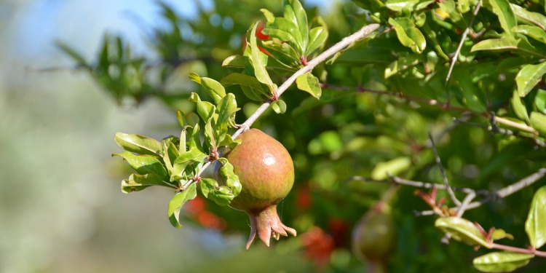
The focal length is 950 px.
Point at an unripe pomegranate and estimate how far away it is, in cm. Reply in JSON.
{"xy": [261, 183], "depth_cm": 65.3}
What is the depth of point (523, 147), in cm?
86.9
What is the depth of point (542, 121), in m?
0.747
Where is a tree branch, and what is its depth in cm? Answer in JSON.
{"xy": [293, 79], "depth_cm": 69.6}
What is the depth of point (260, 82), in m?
0.694
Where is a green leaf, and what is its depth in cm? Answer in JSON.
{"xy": [258, 60], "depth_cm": 69.0}
